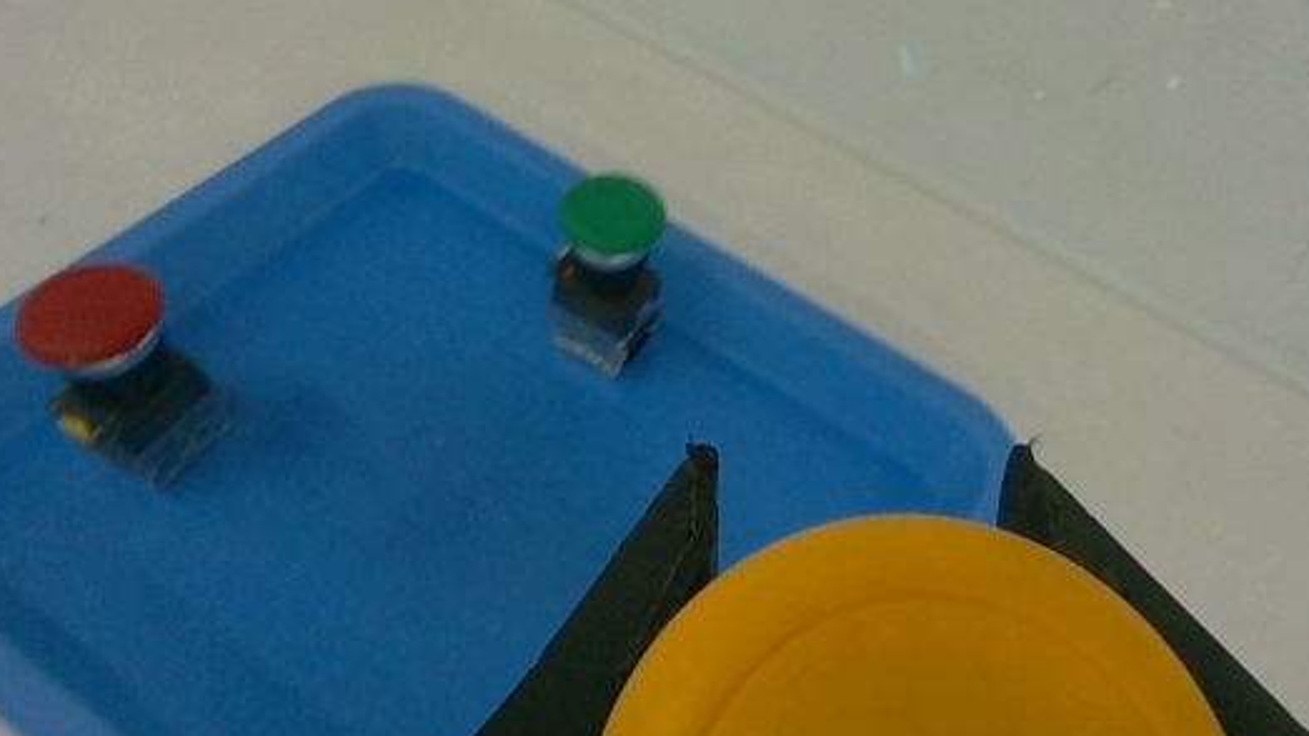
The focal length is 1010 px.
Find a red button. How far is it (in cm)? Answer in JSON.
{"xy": [91, 314], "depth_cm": 29.0}
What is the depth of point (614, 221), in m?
0.35
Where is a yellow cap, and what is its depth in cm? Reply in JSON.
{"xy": [892, 677], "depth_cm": 6.4}
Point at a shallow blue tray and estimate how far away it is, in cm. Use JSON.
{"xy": [259, 647], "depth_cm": 30.5}
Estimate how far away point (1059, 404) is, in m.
0.43
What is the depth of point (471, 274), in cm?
41.5
